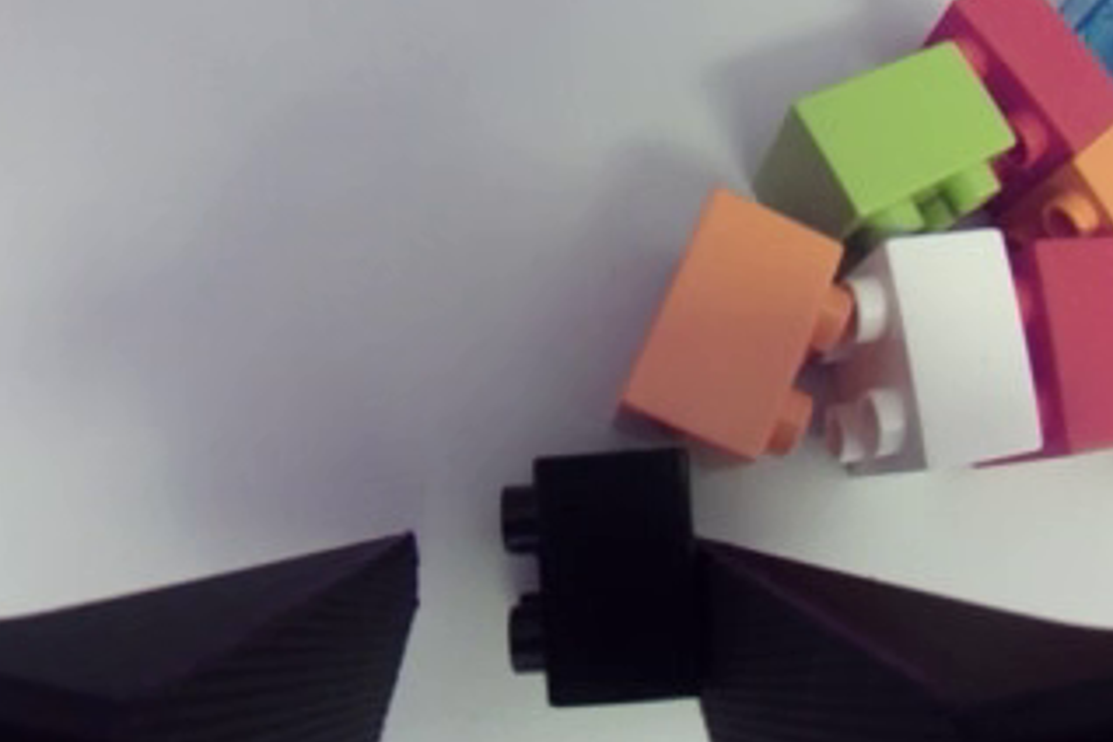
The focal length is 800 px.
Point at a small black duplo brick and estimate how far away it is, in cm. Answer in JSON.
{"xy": [607, 596], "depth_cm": 9.3}
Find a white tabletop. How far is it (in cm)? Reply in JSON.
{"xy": [169, 173], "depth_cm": 14.0}
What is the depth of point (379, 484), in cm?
12.8
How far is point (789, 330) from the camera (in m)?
0.10
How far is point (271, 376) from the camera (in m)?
0.13
